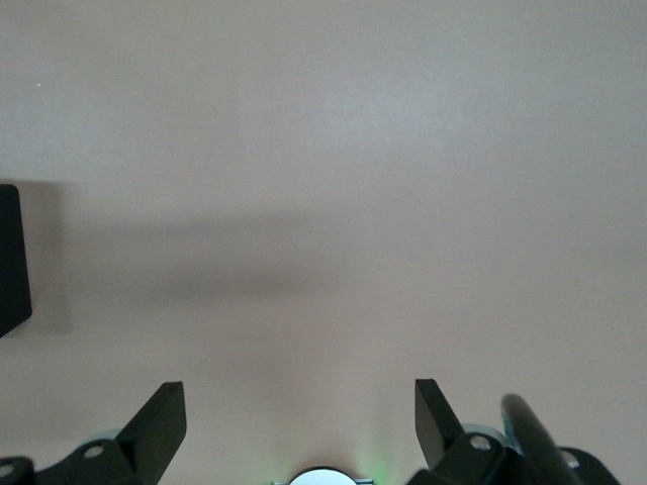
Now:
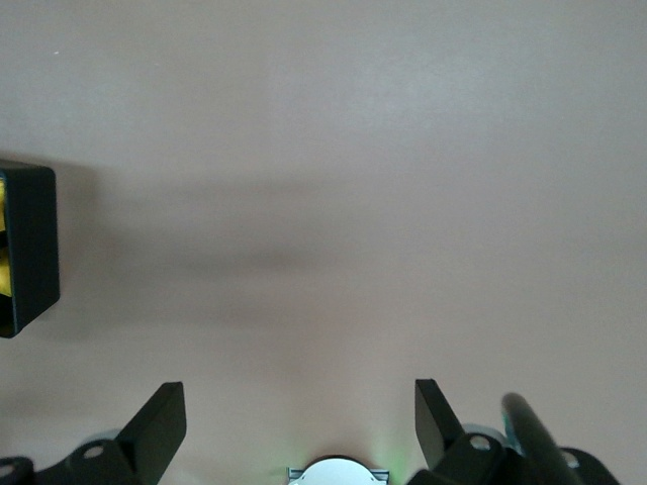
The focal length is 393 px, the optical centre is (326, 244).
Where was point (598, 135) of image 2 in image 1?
[546, 146]
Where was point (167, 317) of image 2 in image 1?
[148, 335]
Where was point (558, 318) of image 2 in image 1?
[525, 318]
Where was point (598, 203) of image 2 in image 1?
[552, 208]
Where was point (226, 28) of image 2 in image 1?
[200, 58]
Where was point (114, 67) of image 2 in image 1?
[94, 96]
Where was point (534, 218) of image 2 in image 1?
[494, 224]
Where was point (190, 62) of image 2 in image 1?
[166, 89]
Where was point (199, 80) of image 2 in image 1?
[175, 106]
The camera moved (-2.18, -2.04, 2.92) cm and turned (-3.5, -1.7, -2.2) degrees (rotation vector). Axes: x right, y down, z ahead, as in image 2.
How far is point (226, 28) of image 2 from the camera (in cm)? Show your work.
In image 1: (200, 58)
Lens distortion: small
Corrected for the turn = (200, 58) rotated by (3.5, 1.7, 2.2) degrees = (217, 25)
Disparity in x = 217 - 226 = -9 px, too small to triangulate
Estimated depth ≈ 51.8 cm
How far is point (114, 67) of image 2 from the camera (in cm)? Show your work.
In image 1: (94, 96)
Lens distortion: small
Corrected for the turn = (94, 96) rotated by (3.5, 1.7, 2.2) degrees = (110, 62)
Disparity in y = 62 - 67 = -5 px, too small to triangulate
Estimated depth ≈ 53.8 cm
